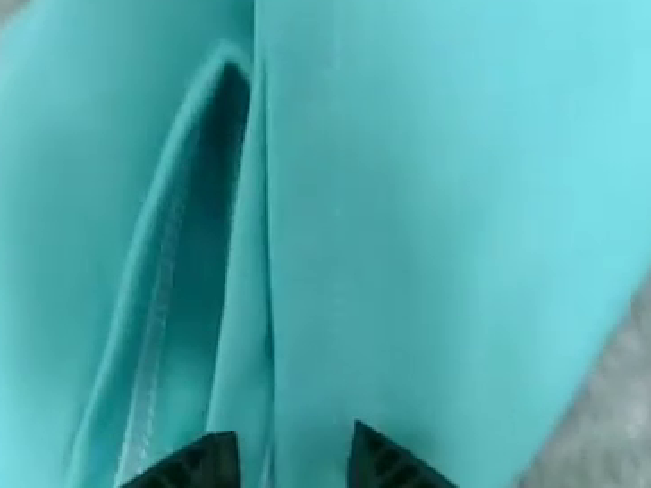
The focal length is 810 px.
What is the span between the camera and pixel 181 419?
5.41 inches

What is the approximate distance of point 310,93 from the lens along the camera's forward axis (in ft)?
0.415

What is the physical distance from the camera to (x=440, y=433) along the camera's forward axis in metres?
0.131

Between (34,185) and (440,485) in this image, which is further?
(34,185)

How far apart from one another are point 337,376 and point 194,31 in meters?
0.060

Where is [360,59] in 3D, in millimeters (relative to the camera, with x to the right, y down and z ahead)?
(5, -28, 127)

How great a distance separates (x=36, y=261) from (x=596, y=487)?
4.25 inches

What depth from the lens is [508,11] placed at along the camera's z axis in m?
0.126

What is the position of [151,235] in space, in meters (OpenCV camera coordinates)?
(-0.029, -0.002, 0.133)

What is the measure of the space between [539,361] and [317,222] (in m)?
0.042

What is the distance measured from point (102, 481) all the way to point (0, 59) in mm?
78

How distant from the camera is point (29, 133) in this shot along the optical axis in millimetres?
135

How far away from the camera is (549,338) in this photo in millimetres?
131

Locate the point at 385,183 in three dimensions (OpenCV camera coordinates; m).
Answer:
(0.009, -0.009, 0.128)

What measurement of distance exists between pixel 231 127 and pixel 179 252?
0.89 inches

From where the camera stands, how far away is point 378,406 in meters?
0.129

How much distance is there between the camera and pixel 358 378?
12.9cm

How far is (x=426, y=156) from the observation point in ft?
0.418

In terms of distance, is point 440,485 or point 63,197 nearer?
point 440,485

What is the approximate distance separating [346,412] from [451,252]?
0.030 m
